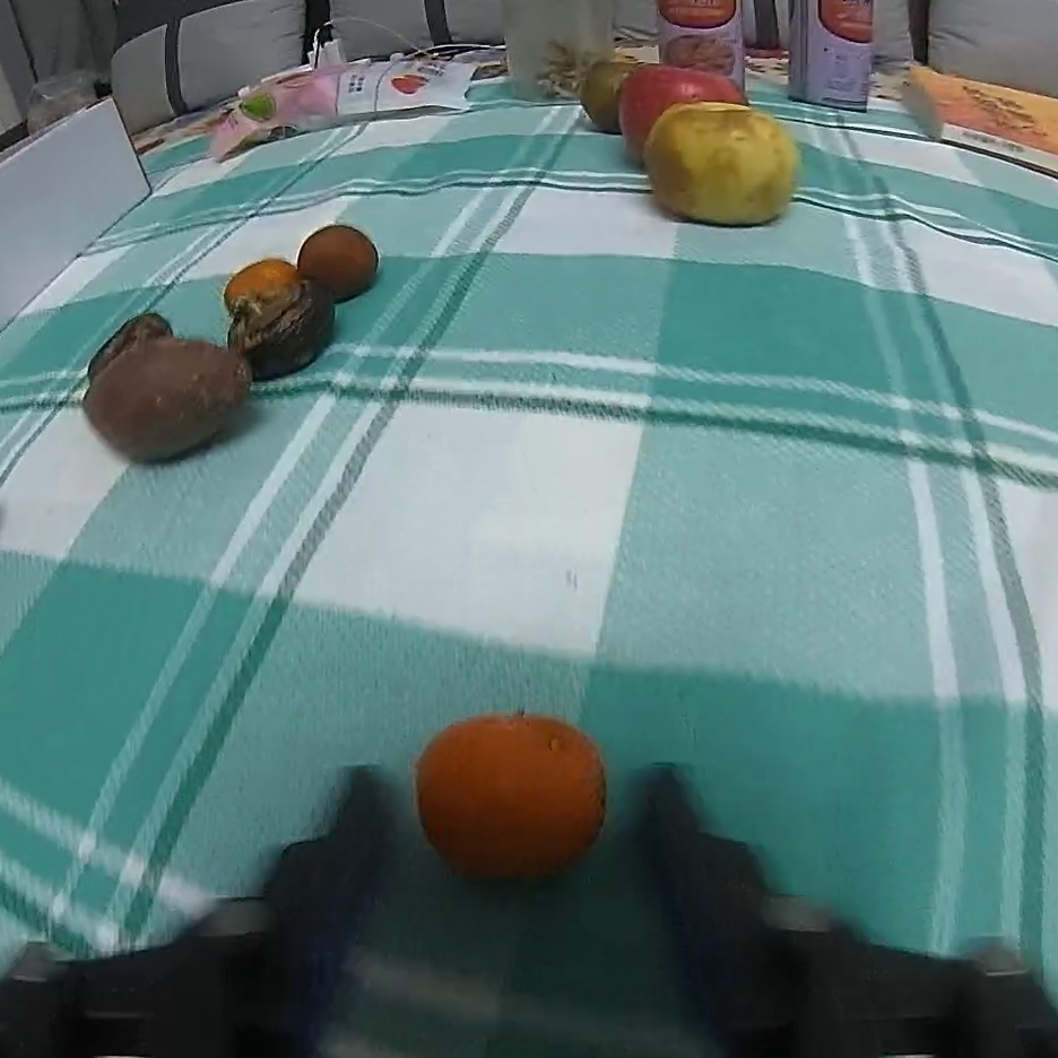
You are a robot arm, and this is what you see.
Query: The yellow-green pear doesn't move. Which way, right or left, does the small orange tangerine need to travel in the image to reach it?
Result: right
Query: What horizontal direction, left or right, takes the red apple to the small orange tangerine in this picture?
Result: left
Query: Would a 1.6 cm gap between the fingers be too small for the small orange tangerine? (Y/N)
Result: Y
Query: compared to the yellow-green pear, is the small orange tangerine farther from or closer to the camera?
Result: closer
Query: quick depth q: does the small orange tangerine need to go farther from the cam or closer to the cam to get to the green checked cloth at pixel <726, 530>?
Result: farther
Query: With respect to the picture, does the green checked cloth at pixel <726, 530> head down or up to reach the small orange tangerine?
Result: down
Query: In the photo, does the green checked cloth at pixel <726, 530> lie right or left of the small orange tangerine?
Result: right
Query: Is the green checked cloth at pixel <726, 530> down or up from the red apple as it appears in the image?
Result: down
